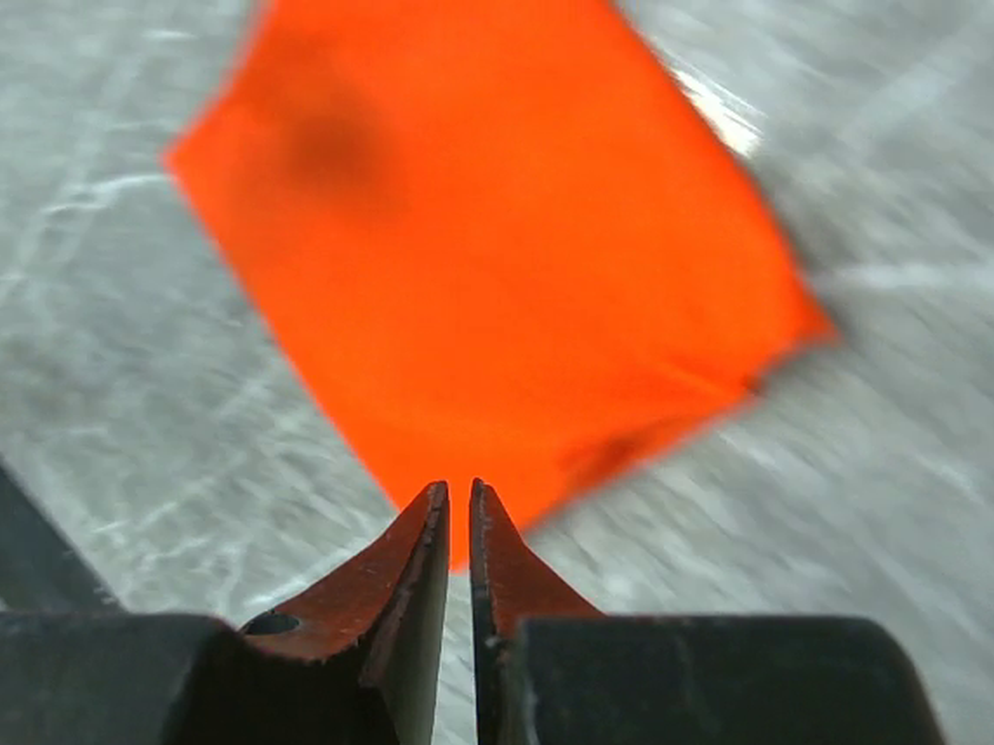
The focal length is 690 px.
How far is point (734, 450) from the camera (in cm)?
25.7
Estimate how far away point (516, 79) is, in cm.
25.3
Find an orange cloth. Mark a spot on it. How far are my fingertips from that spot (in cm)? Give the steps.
Where the fingertips would meet: at (457, 498), depth ≈ 14.9 cm
Orange cloth: at (513, 264), depth ≈ 26.6 cm
Forward = object depth − fingertip depth = 26.6 − 14.9 = 11.7 cm
Right of the fingertips ≈ 1.7 cm
Down from the fingertips ≈ -7.6 cm
Total distance = √(forward² + right² + down²) = √(11.7² + 1.7² + (-7.6)²) = 14.1 cm
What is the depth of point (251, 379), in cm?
37.5
